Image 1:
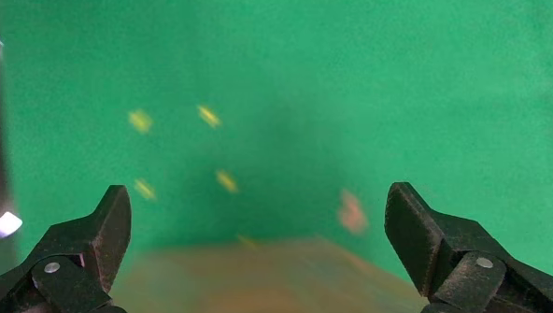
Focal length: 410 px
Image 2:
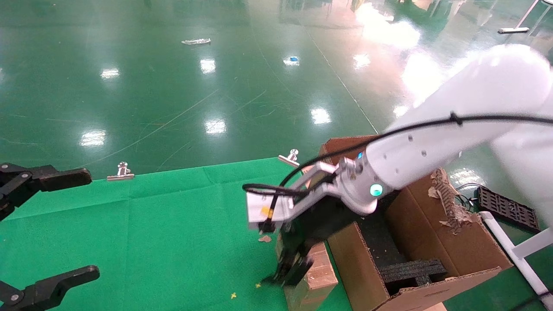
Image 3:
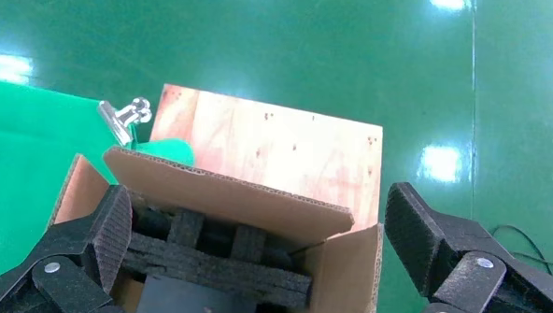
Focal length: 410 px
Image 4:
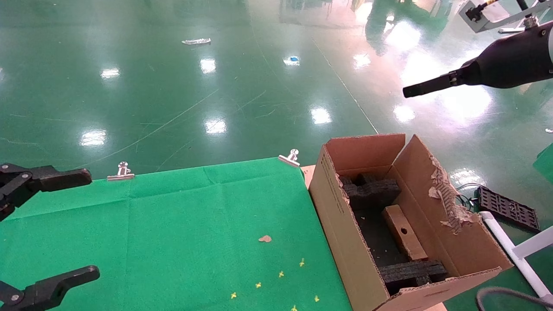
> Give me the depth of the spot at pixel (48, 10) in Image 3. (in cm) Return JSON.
{"estimate_cm": 36.9}
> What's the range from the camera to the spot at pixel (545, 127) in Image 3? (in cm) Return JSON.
{"estimate_cm": 43.1}
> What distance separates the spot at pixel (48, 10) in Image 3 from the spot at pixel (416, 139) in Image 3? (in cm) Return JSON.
{"estimate_cm": 37.0}
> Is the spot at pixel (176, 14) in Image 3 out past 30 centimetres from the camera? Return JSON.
{"estimate": true}
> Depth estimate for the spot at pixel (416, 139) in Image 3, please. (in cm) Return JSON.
{"estimate_cm": 40.4}
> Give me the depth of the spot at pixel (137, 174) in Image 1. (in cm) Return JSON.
{"estimate_cm": 39.3}
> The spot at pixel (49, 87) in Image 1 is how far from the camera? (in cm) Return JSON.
{"estimate_cm": 39.3}
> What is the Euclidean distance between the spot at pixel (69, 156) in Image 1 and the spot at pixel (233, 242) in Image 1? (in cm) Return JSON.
{"estimate_cm": 18.7}
